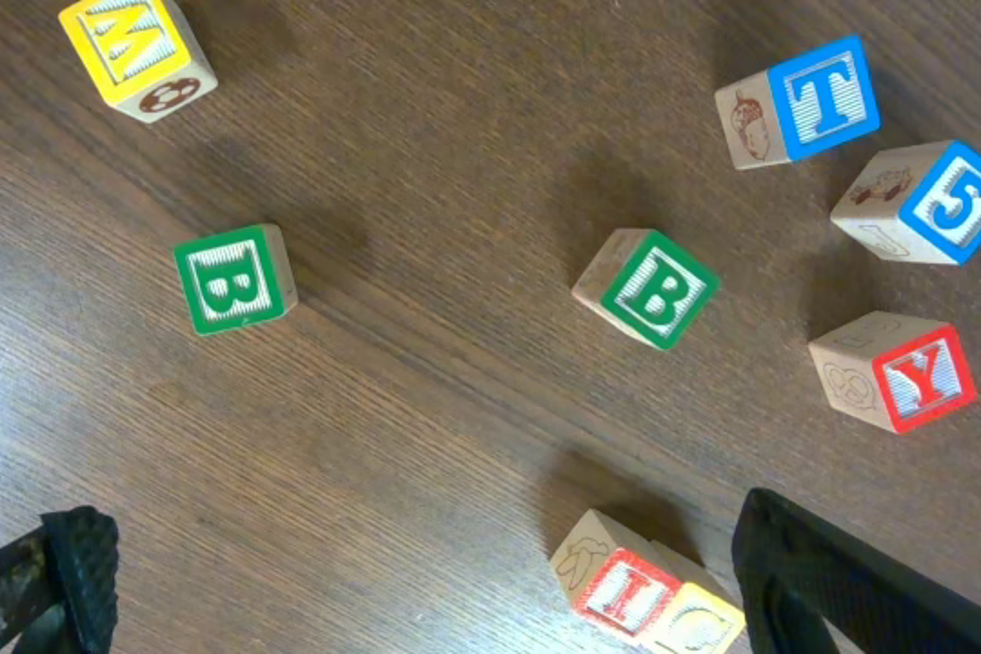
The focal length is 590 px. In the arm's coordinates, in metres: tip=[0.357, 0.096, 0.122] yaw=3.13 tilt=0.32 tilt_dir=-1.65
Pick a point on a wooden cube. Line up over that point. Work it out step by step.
Wooden cube: at (889, 360)
Spot straight below the gripper: (396, 369)
Gap right in the picture: about 0.168 m
Gap up in the picture: about 0.011 m
Picture right, in the arm's axes = (cos(yaw), sin(yaw)) = (cos(3.13), sin(3.13)) = (-1.000, 0.012)
Picture up, in the arm's axes = (-sin(yaw), cos(yaw)) = (-0.012, -1.000)
Move = gap right * picture right + gap up * picture up = 0.168 * (-1.000, 0.012) + 0.011 * (-0.012, -1.000) = (-0.168, -0.009) m
Target = tip + move = (0.357, 0.096) + (-0.168, -0.009) = (0.189, 0.087) m
Distance to move = sqrt((-0.168)^2 + (-0.009)^2) = 0.168 m
Lined up before moving (within 0.02 m)? 0.168 >= 0.02, so no
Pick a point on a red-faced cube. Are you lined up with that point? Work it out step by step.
Red-faced cube: at (618, 582)
Spot straight below the gripper: (396, 369)
Gap right in the picture: about 0.080 m
Gap up in the picture: about -0.071 m
Picture right, in the arm's axes = (cos(yaw), sin(yaw)) = (cos(3.13), sin(3.13)) = (-1.000, 0.012)
Picture up, in the arm's axes = (-sin(yaw), cos(yaw)) = (-0.012, -1.000)
Move = gap right * picture right + gap up * picture up = 0.080 * (-1.000, 0.012) + (-0.071) * (-0.012, -1.000) = (-0.079, 0.072) m
Target = tip + move = (0.357, 0.096) + (-0.079, 0.072) = (0.278, 0.168) m
Distance to move = sqrt((-0.079)^2 + 0.072^2) = 0.107 m
Lined up (within 0.02 m)? 0.107 >= 0.02, so no
